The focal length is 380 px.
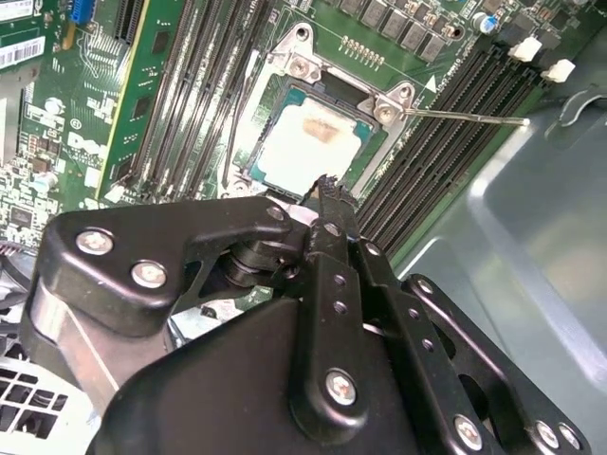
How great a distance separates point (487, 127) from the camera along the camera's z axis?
191 millimetres

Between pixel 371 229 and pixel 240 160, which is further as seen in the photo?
pixel 371 229

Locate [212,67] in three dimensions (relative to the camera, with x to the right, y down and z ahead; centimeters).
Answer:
(-4.1, -7.2, 17.1)

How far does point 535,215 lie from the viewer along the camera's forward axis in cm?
17.0

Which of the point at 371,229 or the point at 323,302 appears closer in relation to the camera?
the point at 323,302

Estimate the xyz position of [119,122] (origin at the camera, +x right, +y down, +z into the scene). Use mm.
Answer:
(-75, -42, 154)

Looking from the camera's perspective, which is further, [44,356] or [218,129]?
[218,129]

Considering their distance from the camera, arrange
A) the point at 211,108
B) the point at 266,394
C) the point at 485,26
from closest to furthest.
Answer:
the point at 266,394 → the point at 485,26 → the point at 211,108

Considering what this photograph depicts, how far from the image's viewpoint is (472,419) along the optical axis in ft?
0.228

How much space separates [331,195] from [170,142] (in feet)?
0.304

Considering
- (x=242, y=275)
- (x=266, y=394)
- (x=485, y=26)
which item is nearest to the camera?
(x=266, y=394)

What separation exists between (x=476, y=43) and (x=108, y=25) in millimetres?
163

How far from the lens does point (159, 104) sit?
0.178 meters

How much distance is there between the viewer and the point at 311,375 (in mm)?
61

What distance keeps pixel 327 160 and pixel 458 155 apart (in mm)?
71

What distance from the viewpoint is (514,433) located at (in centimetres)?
8.1

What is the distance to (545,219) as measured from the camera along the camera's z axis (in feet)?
0.537

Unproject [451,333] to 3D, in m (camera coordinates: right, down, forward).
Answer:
(0.042, 0.030, 0.106)

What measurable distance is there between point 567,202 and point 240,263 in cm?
14.0

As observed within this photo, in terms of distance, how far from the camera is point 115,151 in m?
0.163

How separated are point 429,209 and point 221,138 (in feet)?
0.405

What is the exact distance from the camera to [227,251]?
10.8 centimetres

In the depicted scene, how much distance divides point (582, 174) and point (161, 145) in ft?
0.633
